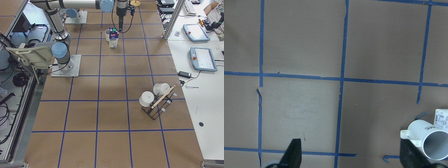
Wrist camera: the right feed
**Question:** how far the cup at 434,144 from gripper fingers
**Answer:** 42.7 centimeters

